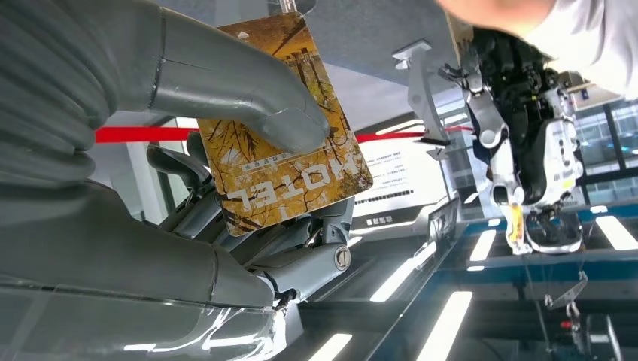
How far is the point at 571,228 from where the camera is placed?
1.631 meters

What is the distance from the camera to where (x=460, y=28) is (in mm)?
2255

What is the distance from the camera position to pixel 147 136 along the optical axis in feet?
3.285

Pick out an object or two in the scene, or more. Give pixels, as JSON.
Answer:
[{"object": "room key", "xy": [259, 182]}]

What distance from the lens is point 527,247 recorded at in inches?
65.59
